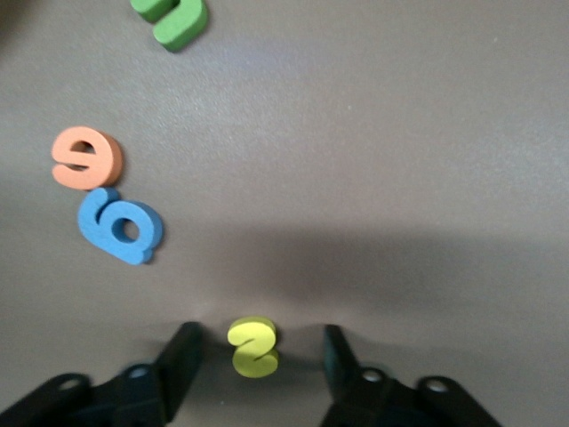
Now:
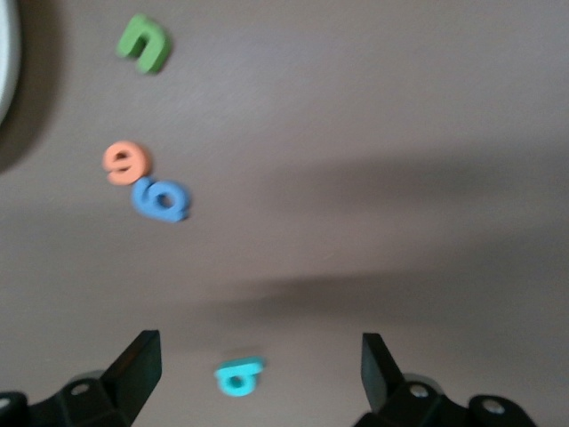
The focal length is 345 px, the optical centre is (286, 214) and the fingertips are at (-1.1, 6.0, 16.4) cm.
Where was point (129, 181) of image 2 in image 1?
[82, 186]
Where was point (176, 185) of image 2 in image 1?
[151, 212]
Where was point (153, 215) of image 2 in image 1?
[102, 246]
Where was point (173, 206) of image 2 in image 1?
[137, 242]
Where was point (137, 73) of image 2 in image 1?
[149, 41]
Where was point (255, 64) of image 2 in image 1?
[315, 84]
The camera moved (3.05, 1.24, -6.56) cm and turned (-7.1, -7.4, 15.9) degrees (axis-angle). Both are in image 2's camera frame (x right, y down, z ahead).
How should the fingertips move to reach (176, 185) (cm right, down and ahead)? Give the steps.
Same point in image 1: (151, 212)
Lens distortion: small
Without the rotation = (151, 212) rotated by (7.1, 7.4, -15.9) degrees = (198, 200)
Parallax in x = 198 - 176 = 22 px
Pixels from centre = 198 - 286 = -88 px
Depth = (focal length * move right - pixels from centre * move ahead) / parallax = (345 * 3.05 - (-88) * (-6.56)) / 22 = (1052.25 - 577.28) / 22 = 474.97 / 22 = 21.6 cm
Right of the camera = (x - centre x) * depth / focal length = (176 - 286) * 21.6 / 345 = -6.9 cm
Down from the camera = (y - centre y) * depth / focal length = (185 - 214) * 21.6 / 345 = -1.8 cm
Offset = (right, down, depth) - fingertips = (-6.9, -1.8, 21.6) - (-1.1, 6.0, 16.4) = (-5.8, -7.8, 5.2) cm
Between the fingers? no
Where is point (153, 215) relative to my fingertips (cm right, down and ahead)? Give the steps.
Same point in image 1: (102, 246)
Lens distortion: small
Without the rotation = (102, 246) rotated by (7.1, 7.4, -15.9) degrees = (166, 243)
Parallax in y = 243 - 215 = 28 px
Pixels from centre = 243 - 214 = 29 px
Depth = (focal length * move down - pixels from centre * move ahead) / parallax = (345 * 1.24 - 29 * (-6.56)) / 28 = (427.8 - (-190.24)) / 28 = 618.04 / 28 = 22.1 cm
Right of the camera = (x - centre x) * depth / focal length = (153 - 286) * 22.1 / 345 = -8.5 cm
Down from the camera = (y - centre y) * depth / focal length = (215 - 214) * 22.1 / 345 = 0.1 cm
Offset = (right, down, depth) - fingertips = (-8.5, 0.1, 22.1) - (-1.1, 6.0, 16.4) = (-7.4, -5.9, 5.7) cm
Between the fingers? no
